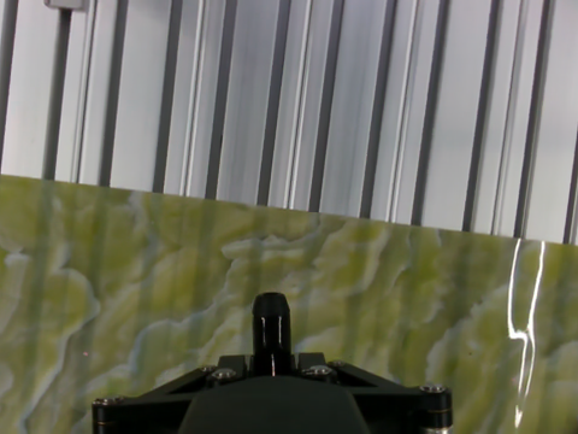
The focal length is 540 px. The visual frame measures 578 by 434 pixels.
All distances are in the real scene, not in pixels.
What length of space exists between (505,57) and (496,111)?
0.042 m

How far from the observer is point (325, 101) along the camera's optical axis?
419mm

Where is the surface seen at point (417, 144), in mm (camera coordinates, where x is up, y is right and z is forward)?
(56, 99, 424)

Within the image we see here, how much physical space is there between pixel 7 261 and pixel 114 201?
0.091 meters

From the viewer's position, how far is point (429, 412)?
0.445 ft

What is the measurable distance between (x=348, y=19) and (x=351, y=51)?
23mm

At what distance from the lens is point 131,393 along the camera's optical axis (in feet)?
1.353

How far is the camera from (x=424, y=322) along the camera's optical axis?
0.425 m

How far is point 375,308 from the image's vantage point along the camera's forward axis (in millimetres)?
423

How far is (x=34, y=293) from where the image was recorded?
40.6 cm

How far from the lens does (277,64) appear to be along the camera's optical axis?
0.416 meters

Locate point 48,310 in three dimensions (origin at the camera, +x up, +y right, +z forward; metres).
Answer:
(-0.070, -0.181, 0.407)

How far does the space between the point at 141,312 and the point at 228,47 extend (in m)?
0.212

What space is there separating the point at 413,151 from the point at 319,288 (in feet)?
0.421

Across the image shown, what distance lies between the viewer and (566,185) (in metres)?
0.431

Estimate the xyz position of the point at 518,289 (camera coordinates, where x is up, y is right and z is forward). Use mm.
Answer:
(-57, 178, 429)

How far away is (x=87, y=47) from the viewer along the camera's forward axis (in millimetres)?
406

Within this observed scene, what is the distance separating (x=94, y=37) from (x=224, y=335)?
0.245m
